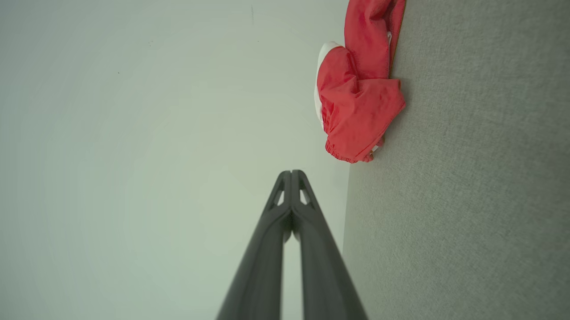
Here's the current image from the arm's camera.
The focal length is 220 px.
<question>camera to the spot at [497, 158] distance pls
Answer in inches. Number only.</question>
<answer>5</answer>
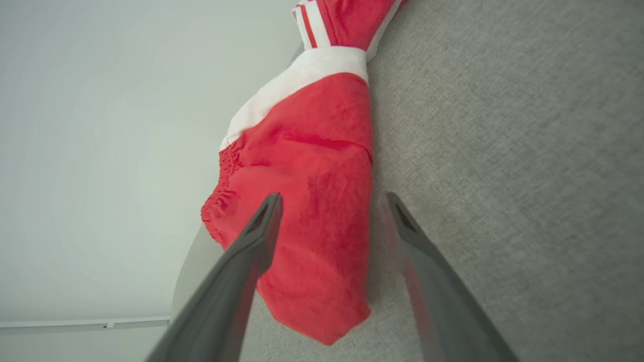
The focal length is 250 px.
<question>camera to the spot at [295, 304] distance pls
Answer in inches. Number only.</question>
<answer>5</answer>
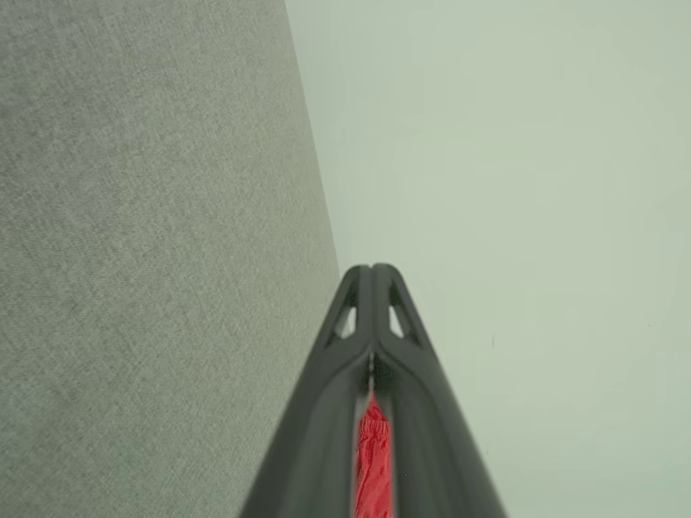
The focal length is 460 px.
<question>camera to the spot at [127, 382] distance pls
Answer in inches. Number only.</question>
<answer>8</answer>
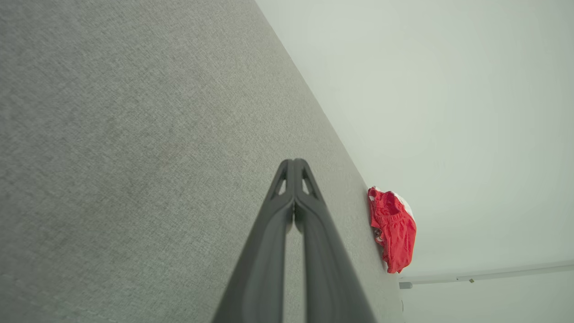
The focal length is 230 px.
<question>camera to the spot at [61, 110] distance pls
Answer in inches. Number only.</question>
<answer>5</answer>
